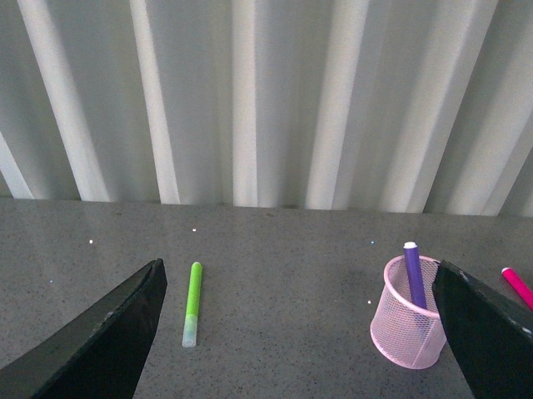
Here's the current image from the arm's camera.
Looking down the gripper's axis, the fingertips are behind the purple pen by 22.3 centimeters.
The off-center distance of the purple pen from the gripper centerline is 15.4 centimeters right.
